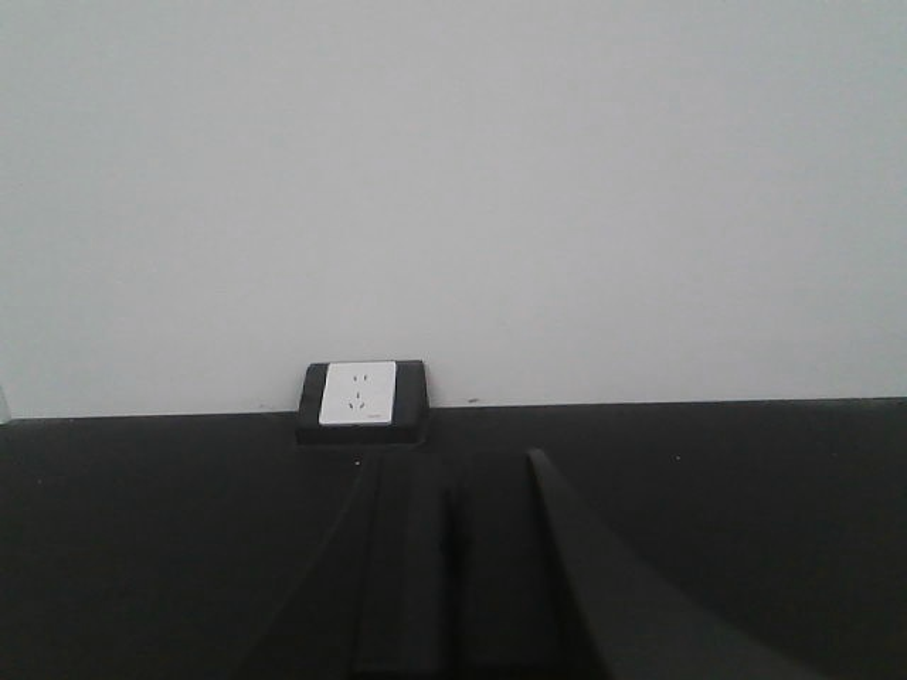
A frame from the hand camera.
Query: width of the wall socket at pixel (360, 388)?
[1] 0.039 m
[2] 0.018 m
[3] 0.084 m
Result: 3
